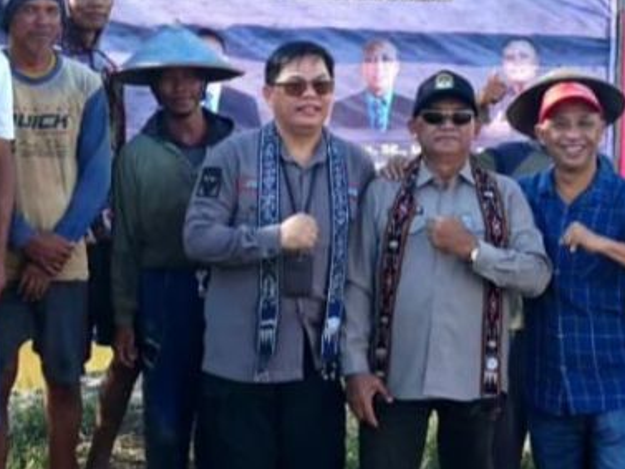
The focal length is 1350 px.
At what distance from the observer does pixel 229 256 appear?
4081 mm

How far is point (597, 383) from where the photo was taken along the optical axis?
419 cm

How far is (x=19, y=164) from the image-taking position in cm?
465

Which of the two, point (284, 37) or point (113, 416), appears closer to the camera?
point (113, 416)

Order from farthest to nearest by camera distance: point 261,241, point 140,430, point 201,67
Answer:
point 140,430, point 201,67, point 261,241

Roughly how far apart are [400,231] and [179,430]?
121 centimetres

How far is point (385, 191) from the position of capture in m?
4.22

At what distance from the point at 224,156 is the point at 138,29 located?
258cm

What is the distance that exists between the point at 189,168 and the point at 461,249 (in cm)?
121

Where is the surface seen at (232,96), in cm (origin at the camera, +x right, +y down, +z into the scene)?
(-39, -68, 665)

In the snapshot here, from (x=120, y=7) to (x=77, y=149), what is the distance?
6.78ft

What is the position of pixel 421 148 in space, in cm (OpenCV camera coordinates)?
(34, -27, 422)

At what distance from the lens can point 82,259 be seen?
15.6 ft

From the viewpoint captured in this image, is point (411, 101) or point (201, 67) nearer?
point (201, 67)

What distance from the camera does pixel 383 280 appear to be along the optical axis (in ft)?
13.7

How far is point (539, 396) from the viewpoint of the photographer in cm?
428

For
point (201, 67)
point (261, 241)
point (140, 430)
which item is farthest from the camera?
point (140, 430)

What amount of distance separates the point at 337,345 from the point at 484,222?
23.2 inches

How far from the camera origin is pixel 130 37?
666 cm

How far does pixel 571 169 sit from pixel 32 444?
9.78 ft

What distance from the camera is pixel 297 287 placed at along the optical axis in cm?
414

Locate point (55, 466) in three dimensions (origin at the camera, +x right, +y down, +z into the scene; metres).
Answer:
(-0.94, 0.85, 4.97)

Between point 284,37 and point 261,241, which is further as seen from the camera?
point 284,37
